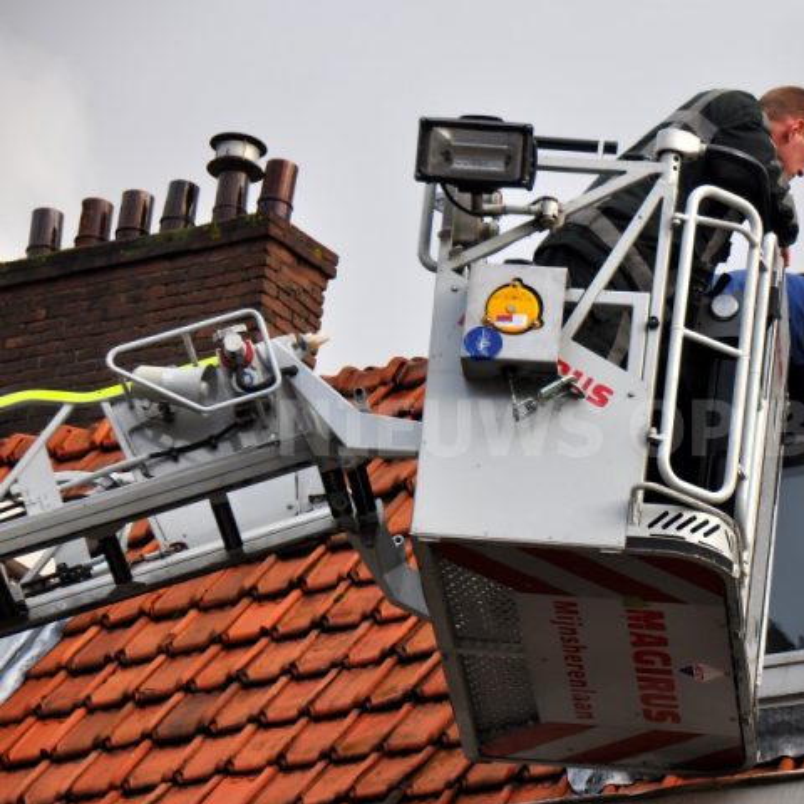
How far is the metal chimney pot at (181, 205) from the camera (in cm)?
2392.5
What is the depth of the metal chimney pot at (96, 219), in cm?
2433.3
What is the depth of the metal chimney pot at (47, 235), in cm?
2474.0
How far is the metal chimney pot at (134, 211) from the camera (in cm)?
2411.4
